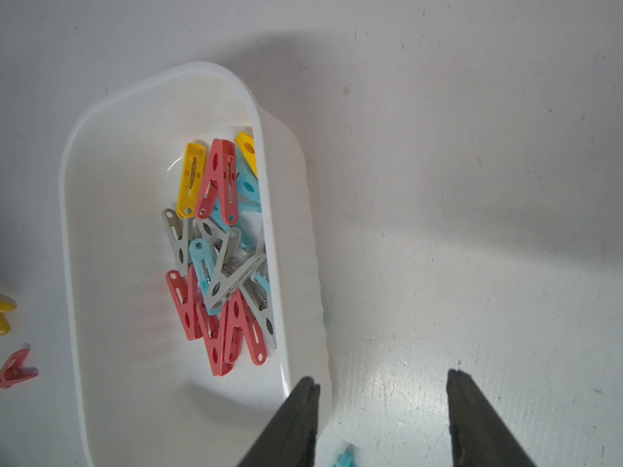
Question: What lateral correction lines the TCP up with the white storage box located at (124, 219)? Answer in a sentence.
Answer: The lateral shift required before the jaws line up with the white storage box located at (124, 219) is 17.8 centimetres to the left.

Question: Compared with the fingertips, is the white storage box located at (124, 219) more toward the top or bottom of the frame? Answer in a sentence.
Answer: The white storage box located at (124, 219) is nearer the top of the frame than the fingertips.

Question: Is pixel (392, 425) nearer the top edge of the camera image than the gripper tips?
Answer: No.

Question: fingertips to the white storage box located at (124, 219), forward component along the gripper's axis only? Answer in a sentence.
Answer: The axial distance from the jaws to the white storage box located at (124, 219) is 13.1 centimetres.

